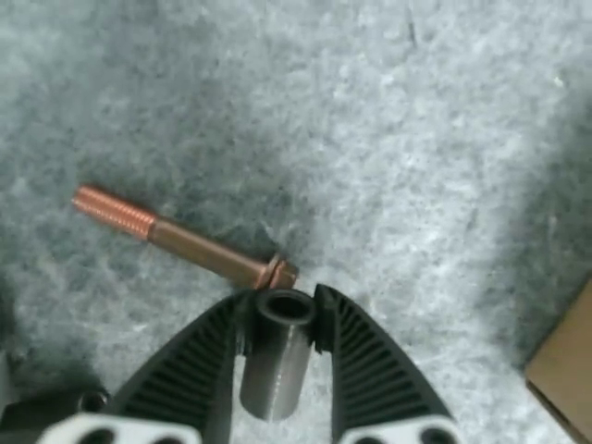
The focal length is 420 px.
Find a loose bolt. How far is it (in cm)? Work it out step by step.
Pixel: (176, 235)
Opposite edges: (72, 202), (294, 283)
Size in pixels = √((294 − 72)² + (283 − 202)²) = 236 px
Actual size ≈ 7.4 cm
Depth = focal length × actual size ÷ size in pixels = 420 × 7.4 ÷ 236 = 13.2 cm
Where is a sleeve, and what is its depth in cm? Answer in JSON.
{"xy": [274, 362], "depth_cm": 11.2}
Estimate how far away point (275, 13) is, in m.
0.124
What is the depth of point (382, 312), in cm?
13.4
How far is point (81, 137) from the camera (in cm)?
13.2
